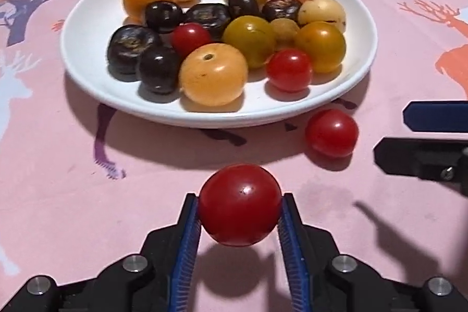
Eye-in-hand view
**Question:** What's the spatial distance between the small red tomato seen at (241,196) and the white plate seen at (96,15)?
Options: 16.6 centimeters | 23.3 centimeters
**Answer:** 23.3 centimeters

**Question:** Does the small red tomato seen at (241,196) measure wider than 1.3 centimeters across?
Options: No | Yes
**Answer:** Yes

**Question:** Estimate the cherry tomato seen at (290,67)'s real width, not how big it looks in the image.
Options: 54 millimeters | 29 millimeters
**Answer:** 29 millimeters

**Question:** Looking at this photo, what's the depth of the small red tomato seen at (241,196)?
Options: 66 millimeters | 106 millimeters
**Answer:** 106 millimeters

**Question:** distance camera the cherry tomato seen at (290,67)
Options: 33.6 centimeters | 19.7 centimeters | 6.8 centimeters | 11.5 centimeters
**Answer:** 19.7 centimeters

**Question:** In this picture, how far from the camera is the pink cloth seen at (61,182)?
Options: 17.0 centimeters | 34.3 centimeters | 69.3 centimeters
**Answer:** 17.0 centimeters

